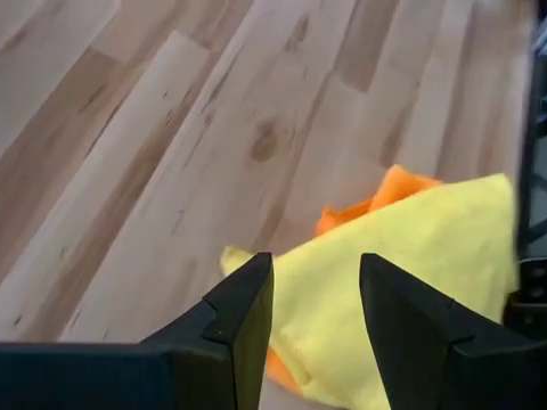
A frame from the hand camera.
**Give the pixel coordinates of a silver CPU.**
Silver CPU not visible.

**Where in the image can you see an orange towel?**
<377, 196>

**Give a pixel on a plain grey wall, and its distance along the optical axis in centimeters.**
Plain grey wall not visible.

